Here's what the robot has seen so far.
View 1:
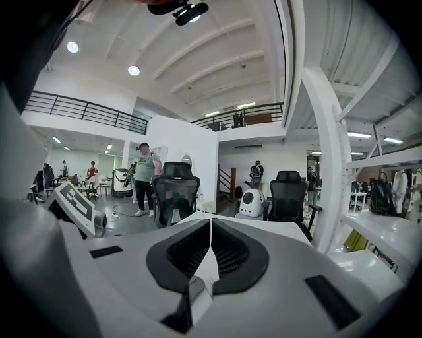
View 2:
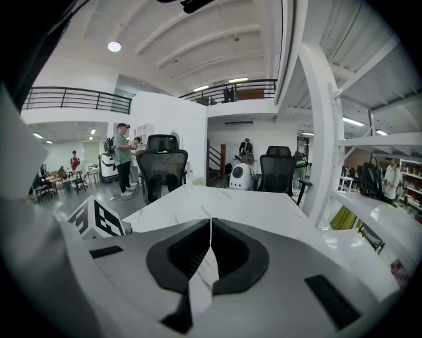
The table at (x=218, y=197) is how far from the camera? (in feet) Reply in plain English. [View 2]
The photo places the table at (x=218, y=197) at a depth of 1.7 ft.

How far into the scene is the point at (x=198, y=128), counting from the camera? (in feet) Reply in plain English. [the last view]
From where the picture was taken, the point at (x=198, y=128) is about 6.9 ft away.

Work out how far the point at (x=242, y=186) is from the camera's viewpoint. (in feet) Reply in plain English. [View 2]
The z-distance from the camera to the point at (x=242, y=186) is 4.3 ft.

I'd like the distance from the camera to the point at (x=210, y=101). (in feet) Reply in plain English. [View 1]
The distance from the camera to the point at (x=210, y=101) is 19.1 ft.

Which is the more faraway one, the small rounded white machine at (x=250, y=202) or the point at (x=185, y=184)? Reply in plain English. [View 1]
Ranking the small rounded white machine at (x=250, y=202) and the point at (x=185, y=184) by depth, the farther comes out as the small rounded white machine at (x=250, y=202).

